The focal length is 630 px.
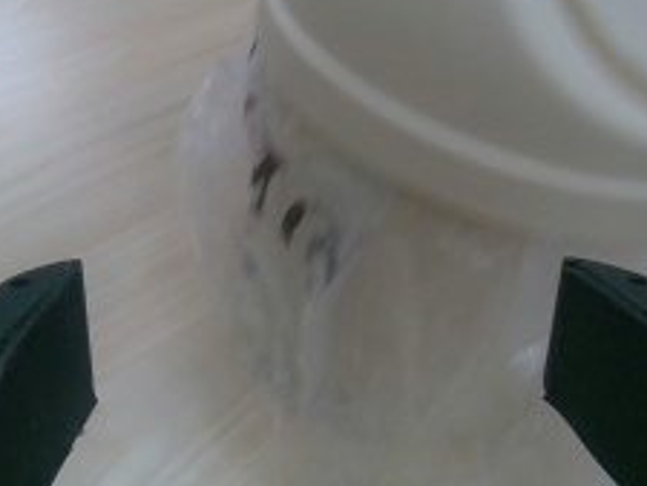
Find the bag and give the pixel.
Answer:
(398, 343)

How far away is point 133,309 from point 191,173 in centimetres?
7.7

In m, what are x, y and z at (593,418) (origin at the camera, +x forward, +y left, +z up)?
(0.092, -0.038, -0.025)

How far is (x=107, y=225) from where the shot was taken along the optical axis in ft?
0.872

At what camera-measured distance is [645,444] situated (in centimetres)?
8.2

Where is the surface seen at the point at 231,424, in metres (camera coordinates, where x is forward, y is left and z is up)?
(0.223, 0.034, -0.066)

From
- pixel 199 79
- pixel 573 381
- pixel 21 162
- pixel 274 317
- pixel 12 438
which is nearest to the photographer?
pixel 12 438

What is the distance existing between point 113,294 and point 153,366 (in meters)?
0.037

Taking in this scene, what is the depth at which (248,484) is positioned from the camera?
211 mm

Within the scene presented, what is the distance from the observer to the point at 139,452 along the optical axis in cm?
20.8

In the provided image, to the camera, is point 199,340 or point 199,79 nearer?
point 199,340

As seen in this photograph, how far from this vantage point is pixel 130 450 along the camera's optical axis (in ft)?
0.683

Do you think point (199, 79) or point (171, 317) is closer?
point (171, 317)

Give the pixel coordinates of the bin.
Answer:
(544, 41)

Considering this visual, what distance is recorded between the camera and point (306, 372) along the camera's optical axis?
0.229m

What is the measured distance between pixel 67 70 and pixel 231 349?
0.612 ft

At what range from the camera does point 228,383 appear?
0.232 metres

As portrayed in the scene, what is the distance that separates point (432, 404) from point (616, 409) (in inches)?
5.80

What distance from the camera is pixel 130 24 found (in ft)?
1.186
